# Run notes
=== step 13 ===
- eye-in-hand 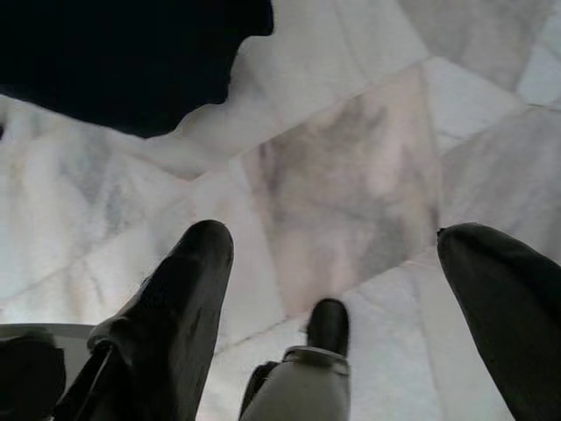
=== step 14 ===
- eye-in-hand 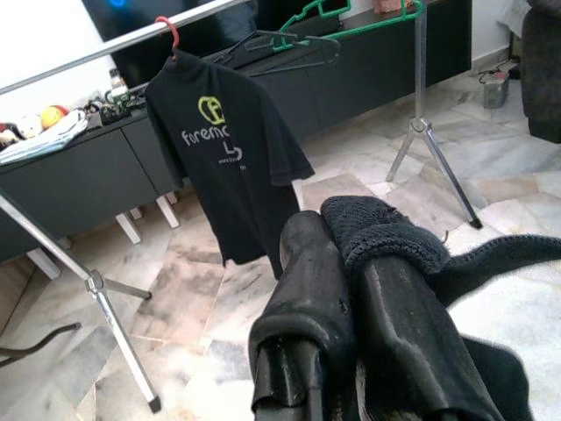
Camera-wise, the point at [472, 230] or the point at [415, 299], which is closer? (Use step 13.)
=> point at [472, 230]
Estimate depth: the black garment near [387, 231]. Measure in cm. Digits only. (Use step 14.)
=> 7.1
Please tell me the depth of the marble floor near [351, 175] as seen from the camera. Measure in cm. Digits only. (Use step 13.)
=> 63.2
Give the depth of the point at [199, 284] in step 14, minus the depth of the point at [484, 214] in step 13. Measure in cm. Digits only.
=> 68.5
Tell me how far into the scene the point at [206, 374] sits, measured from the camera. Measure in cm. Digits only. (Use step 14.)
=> 97.3
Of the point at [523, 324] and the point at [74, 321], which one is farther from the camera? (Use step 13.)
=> point at [74, 321]
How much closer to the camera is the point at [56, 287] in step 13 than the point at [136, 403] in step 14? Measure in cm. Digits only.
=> 29.3
